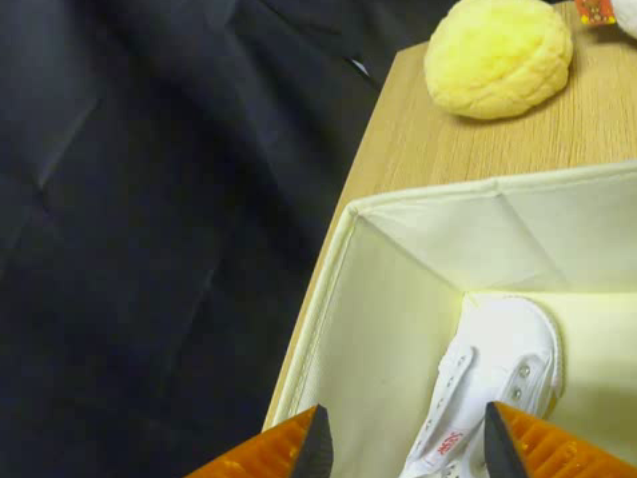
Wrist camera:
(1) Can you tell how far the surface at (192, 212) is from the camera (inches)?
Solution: The surface at (192, 212) sits about 33.8 in away.
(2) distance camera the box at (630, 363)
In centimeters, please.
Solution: It's 22.5 cm away.
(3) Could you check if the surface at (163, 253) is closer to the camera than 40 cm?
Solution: no
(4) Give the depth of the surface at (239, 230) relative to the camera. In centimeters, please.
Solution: Looks like 92.3 cm.
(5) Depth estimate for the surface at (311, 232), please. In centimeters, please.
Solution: The depth is 104.3 cm.
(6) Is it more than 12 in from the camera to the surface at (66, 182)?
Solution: yes
